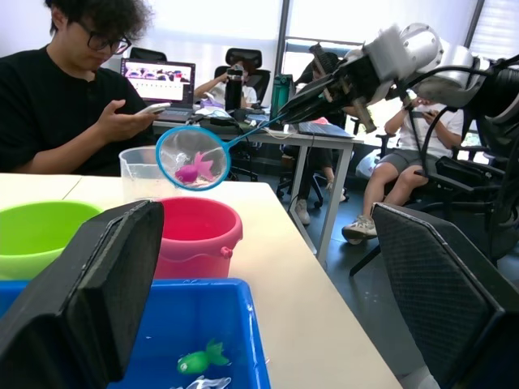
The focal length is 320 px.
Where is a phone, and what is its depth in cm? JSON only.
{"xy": [156, 109], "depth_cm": 85.4}
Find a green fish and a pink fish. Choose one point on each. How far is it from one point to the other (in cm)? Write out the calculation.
Green fish: pixel (195, 362), depth ≈ 25.2 cm
Pink fish: pixel (184, 173), depth ≈ 36.8 cm
Offset in the image plane ≈ 16.1 cm
Depth offset = 36.8 - 25.2 = 11.6 cm
Distance = √(offset in the image plane² + depth offset²) = √(16.1² + 11.6²) = 19.8 cm
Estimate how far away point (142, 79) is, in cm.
135.2
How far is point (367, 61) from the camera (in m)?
0.321
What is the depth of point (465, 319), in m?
0.060
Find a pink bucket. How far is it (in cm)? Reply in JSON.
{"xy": [203, 232], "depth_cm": 36.8}
